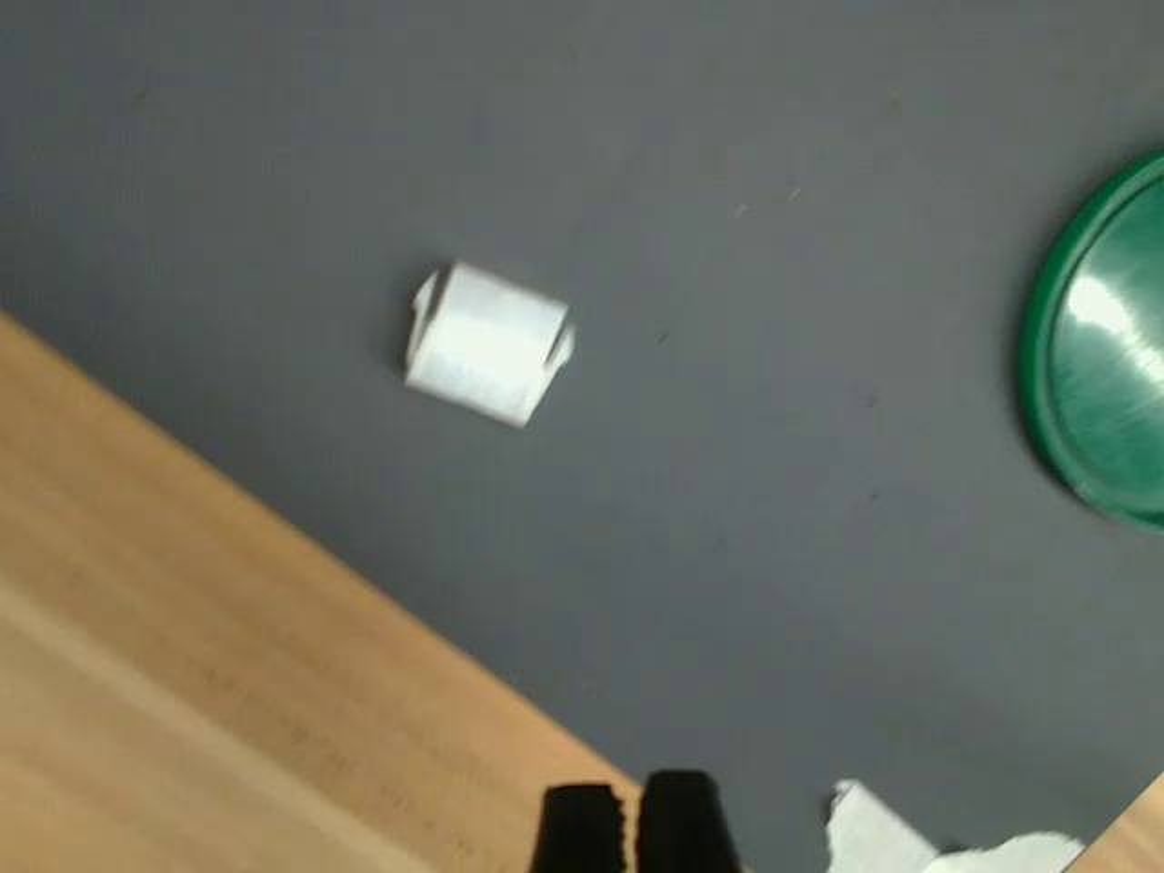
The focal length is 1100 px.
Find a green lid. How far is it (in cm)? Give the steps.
Position in the image: (1093, 331)
Edges: (1091, 199), (1091, 504)
Span in pixels = 504 - 199 = 305 px
Real span ≈ 6.6 cm
Depth = focal length * real span / span in pixels = 1100 * 6.6 / 305 = 23.8 cm
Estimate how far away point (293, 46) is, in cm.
20.2
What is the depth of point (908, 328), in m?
0.23
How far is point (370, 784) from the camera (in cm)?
23.8
